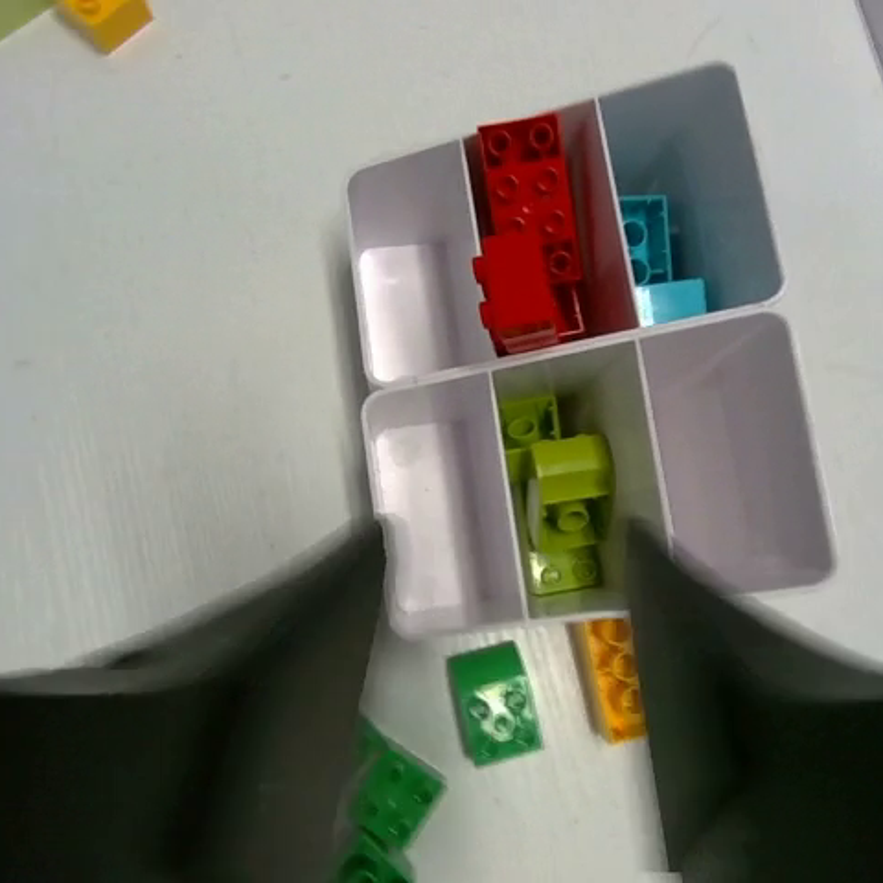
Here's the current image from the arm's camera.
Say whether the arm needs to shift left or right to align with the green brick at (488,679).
left
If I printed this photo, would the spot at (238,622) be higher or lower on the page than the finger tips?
lower
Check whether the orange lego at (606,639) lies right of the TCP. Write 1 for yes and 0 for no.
1
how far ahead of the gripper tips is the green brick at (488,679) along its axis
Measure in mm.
around 43mm
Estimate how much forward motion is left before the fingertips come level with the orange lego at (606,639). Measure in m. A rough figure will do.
around 0.06m
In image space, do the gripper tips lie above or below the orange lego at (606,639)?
above
